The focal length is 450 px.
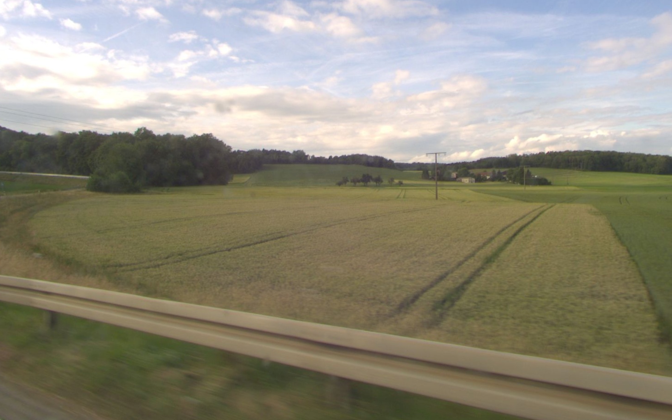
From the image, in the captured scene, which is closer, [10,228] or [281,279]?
[281,279]

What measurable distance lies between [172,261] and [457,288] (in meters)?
21.0

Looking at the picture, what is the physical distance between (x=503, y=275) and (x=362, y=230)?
23555 millimetres

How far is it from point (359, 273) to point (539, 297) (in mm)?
11242

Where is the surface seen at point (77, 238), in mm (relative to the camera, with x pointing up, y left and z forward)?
(-2794, 26409, 46012)

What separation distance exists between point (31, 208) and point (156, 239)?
154 ft

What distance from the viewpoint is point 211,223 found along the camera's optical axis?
56259 mm

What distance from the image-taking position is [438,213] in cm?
7656

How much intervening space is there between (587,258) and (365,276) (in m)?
17.6

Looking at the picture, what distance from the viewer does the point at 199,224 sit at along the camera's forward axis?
5490 cm

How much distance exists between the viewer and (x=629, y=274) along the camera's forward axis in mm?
30035

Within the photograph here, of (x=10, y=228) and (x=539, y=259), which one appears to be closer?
(x=539, y=259)

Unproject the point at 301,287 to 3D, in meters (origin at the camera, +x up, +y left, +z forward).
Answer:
(-4.36, 2.02, 26.71)

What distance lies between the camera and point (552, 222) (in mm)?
58157

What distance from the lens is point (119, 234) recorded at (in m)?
48.4

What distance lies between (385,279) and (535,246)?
1838 cm

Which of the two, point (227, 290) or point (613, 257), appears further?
point (613, 257)

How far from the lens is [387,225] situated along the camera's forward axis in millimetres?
56275

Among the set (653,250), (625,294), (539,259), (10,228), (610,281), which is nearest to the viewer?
(625,294)

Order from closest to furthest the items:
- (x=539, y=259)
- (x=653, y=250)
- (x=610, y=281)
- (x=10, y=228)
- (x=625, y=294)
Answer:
(x=625, y=294)
(x=610, y=281)
(x=539, y=259)
(x=653, y=250)
(x=10, y=228)

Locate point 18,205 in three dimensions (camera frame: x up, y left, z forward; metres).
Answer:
(0.74, 53.74, 76.22)

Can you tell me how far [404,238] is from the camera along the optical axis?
45547mm

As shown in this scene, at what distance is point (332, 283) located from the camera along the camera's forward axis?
88.4ft
